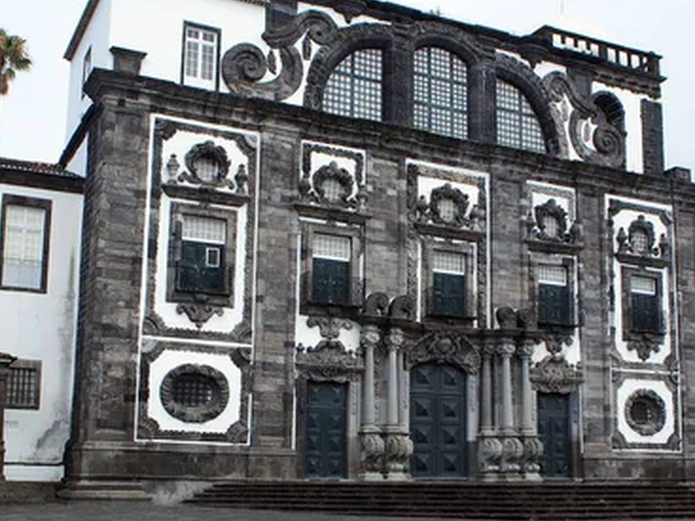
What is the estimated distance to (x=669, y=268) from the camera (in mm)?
32949

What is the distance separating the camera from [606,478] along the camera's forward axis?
30.2 m

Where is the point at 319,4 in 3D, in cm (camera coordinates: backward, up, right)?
(-2950, 676, -75)

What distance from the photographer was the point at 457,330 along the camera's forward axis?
2892cm

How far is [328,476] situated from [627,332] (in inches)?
406

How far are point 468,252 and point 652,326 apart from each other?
6477 mm

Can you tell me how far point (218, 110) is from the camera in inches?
1066

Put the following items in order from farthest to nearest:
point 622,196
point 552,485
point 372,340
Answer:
point 622,196, point 372,340, point 552,485

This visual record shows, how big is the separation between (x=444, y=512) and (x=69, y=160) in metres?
14.8

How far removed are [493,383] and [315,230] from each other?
6.28 m

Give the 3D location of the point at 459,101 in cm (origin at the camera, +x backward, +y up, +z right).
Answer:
(-3132, 449, 316)

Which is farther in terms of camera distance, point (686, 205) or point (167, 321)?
point (686, 205)

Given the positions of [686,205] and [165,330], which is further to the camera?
[686,205]

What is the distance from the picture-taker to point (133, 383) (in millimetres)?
24934

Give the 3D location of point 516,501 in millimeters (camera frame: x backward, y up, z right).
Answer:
(-21465, -4690, 3286)

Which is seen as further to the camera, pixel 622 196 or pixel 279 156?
pixel 622 196

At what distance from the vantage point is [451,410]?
94.2 ft

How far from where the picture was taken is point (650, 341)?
3192 centimetres

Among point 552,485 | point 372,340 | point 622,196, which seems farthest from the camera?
point 622,196

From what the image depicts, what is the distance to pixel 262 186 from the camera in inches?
1073

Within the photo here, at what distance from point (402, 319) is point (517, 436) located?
4440 mm

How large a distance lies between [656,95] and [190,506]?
1992 centimetres

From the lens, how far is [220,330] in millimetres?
26105
